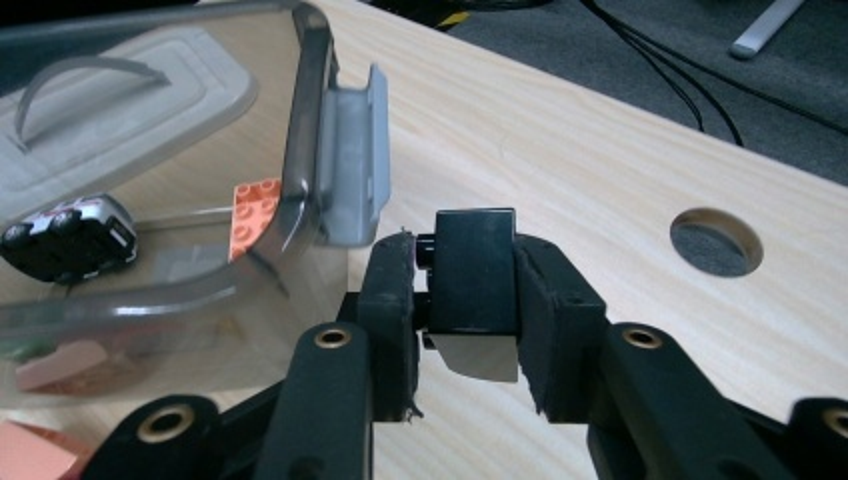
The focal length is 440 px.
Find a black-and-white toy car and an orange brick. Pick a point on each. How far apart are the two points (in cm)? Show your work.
Black-and-white toy car: at (69, 239), depth ≈ 25.1 cm
Orange brick: at (255, 215), depth ≈ 26.7 cm
Difference in the image plane ≈ 10.4 cm
Depth difference = 26.7 - 25.1 = 1.6 cm
Total distance = √(difference in the image plane² + depth difference²) = √(10.4² + 1.6²) = 10.5 cm
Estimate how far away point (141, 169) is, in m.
0.33
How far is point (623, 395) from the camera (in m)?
0.06
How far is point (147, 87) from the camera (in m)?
0.38
